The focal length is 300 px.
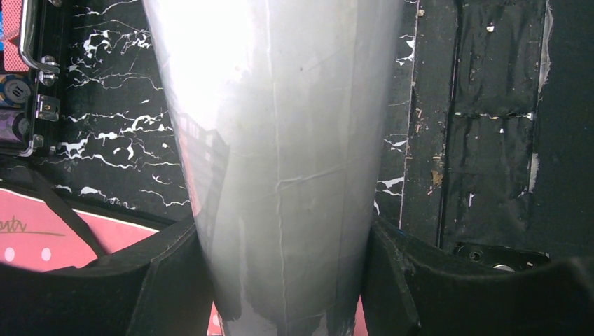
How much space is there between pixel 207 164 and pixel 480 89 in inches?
10.90

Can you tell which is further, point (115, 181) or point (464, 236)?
point (115, 181)

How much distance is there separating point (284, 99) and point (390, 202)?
237mm

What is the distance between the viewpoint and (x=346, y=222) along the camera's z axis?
3.25 inches

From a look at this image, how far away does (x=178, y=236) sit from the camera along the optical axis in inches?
3.80

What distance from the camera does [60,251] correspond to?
365 millimetres

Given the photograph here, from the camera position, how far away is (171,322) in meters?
0.084

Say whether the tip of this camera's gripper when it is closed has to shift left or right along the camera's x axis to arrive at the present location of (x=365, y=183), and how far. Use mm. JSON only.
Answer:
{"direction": "right", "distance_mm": 22}

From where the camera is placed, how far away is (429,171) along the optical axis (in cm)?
27.7

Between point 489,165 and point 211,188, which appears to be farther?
point 489,165

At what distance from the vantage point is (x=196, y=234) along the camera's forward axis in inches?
4.03

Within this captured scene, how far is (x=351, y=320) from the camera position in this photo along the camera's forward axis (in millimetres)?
113

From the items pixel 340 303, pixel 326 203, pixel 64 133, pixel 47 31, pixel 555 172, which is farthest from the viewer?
pixel 64 133

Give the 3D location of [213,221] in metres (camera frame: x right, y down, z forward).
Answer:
(-0.021, 0.014, 0.082)

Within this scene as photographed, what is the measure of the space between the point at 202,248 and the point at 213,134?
48mm

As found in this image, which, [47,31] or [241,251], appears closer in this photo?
[241,251]

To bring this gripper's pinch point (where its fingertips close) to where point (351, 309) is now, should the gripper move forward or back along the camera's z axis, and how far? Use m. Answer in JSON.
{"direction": "back", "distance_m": 0.041}

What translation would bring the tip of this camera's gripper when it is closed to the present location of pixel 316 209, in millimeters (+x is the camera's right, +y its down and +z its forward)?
(8, -8, -74)

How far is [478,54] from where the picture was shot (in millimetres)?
266

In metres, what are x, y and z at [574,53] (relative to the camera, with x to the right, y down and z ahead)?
(0.228, -0.095, 0.242)

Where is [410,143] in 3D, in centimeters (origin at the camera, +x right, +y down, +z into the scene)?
(11.0, -2.6, 28.1)

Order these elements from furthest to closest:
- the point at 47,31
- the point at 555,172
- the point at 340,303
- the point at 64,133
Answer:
the point at 64,133 → the point at 47,31 → the point at 555,172 → the point at 340,303

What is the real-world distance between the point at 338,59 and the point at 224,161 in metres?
0.033

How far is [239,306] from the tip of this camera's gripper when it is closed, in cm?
6.2

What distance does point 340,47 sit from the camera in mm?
61

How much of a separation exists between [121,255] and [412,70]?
26.9cm

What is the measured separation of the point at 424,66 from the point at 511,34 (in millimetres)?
73
